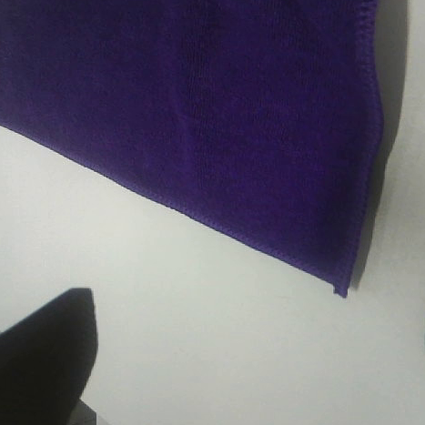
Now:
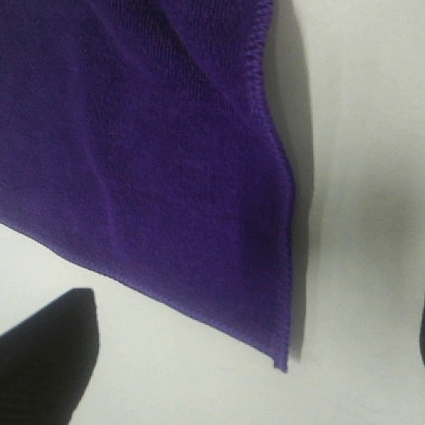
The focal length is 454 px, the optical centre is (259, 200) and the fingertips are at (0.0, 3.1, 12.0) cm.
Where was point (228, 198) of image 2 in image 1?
[311, 141]
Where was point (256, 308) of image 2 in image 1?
[323, 241]
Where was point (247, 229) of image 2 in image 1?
[326, 170]
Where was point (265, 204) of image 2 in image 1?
[348, 147]
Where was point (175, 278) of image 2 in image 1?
[243, 213]
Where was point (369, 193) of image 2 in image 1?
out of view
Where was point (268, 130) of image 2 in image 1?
[370, 76]
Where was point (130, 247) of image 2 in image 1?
[202, 182]
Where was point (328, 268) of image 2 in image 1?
[398, 209]
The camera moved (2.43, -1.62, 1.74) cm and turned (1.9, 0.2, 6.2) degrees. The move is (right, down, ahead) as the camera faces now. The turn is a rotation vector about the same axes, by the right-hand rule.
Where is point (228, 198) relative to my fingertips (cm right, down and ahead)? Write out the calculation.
Same point in image 1: (311, 141)
Lens distortion: small
Without the rotation = (311, 141) rotated by (-1.9, -0.2, -6.2) degrees = (303, 151)
Disparity in x = 303 - 228 = 75 px
Pixels from centre = 303 - 259 = 44 px
Depth = (focal length * move right - pixels from centre * move ahead) / disparity = (454 * 2.43 - 44 * 1.74) / 75 = (1103.22 - 76.56) / 75 = 1026.66 / 75 = 13.7 cm
Right of the camera = (x - centre x) * depth / focal length = (228 - 259) * 13.7 / 454 = -0.9 cm
Down from the camera = (y - centre y) * depth / focal length = (198 - 200) * 13.7 / 454 = -0.1 cm
From the fingertips = (right, down, depth) - fingertips = (-0.9, -0.1, 13.7) - (0.0, 3.1, 12.0) = (-0.9, -3.2, 1.7) cm
Between the fingers? no
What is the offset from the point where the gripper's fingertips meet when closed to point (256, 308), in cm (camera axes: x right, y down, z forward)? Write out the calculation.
Same point in image 1: (323, 241)
Lens distortion: small
Without the rotation = (323, 241) rotated by (-1.9, -0.2, -6.2) degrees = (326, 249)
Disparity in x = 326 - 256 = 70 px
Pixels from centre = 326 - 259 = 67 px
Depth = (focal length * move right - pixels from centre * move ahead) / disparity = (454 * 2.43 - 67 * 1.74) / 70 = (1103.22 - 116.58) / 70 = 986.64 / 70 = 14.1 cm
Right of the camera = (x - centre x) * depth / focal length = (256 - 259) * 14.1 / 454 = -0.1 cm
Down from the camera = (y - centre y) * depth / focal length = (308 - 200) * 14.1 / 454 = 3.4 cm
From the fingertips = (right, down, depth) - fingertips = (-0.1, 3.4, 14.1) - (0.0, 3.1, 12.0) = (-0.1, 0.3, 2.1) cm
Between the fingers? no
